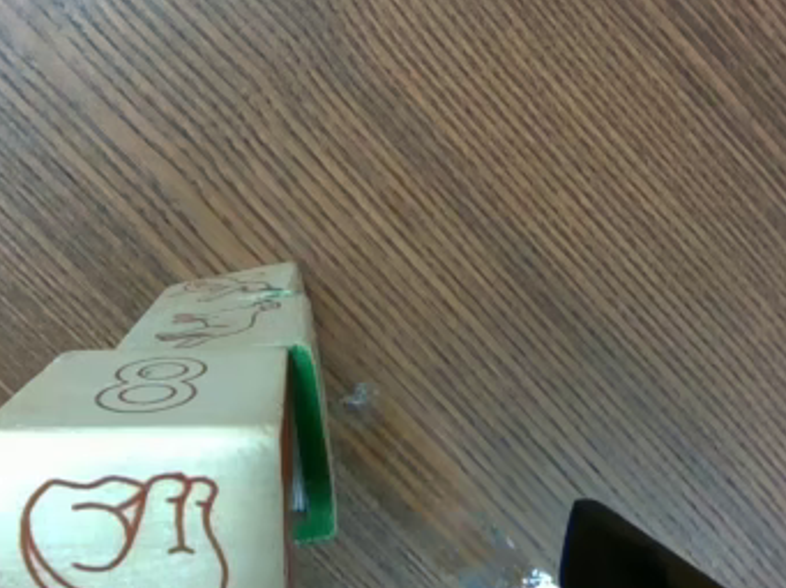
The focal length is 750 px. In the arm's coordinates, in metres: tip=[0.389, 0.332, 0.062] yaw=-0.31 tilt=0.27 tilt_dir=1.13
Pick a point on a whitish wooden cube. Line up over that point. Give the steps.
Whitish wooden cube: at (134, 448)
Spot straight below the gripper: (302, 535)
Error right in the image ~ -0.017 m
Error up in the image ~ 0.020 m
Image right, in the arm's axes = (cos(yaw), sin(yaw)) = (cos(-0.31), sin(-0.31)) = (0.952, -0.305)
Image up, in the arm's axes = (-sin(yaw), cos(yaw)) = (0.305, 0.952)
Move = error right * image right + error up * image up = -0.017 * (0.952, -0.305) + 0.020 * (0.305, 0.952) = (-0.010, 0.024) m
Target = tip + move = (0.389, 0.332) + (-0.010, 0.024) = (0.379, 0.356) m
Distance to move = sqrt((-0.010)**2 + 0.024**2) = 0.026 m
Lined up to begin with (within 0.02 m)? 0.026 >= 0.02, so no
